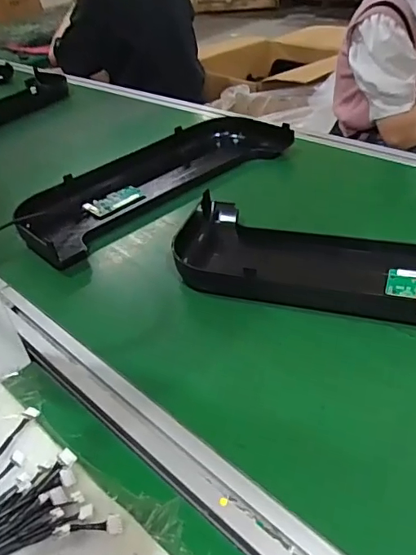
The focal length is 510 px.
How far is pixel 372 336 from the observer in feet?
1.845

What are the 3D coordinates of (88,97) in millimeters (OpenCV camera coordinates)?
(-334, -503, 1425)

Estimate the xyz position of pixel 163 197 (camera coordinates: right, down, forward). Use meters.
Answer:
(-0.075, -0.135, 0.861)

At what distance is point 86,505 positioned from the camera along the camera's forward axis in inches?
16.27

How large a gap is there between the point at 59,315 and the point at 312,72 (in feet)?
5.241

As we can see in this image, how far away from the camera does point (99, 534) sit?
1.294 ft

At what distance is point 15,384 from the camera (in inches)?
21.64

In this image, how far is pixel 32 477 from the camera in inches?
17.21

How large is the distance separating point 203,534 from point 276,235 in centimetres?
43.9

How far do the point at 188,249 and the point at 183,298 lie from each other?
2.91 inches

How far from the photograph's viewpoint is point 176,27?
5.931ft

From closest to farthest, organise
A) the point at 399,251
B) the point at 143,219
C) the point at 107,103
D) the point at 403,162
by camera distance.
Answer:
the point at 399,251 → the point at 143,219 → the point at 403,162 → the point at 107,103

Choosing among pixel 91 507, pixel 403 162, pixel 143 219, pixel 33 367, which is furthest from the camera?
pixel 403 162

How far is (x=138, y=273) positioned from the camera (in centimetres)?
71.5

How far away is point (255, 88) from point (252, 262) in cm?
154.8

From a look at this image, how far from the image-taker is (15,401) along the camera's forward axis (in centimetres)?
52.4

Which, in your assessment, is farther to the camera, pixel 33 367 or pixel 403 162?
pixel 403 162

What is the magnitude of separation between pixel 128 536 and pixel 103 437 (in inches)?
4.24

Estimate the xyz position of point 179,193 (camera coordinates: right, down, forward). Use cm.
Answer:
(-4.9, -14.3, 86.4)

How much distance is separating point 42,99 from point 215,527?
1243 mm

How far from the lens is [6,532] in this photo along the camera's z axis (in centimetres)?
40.3

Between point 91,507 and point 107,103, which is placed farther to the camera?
point 107,103

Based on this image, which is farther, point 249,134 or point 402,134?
point 402,134
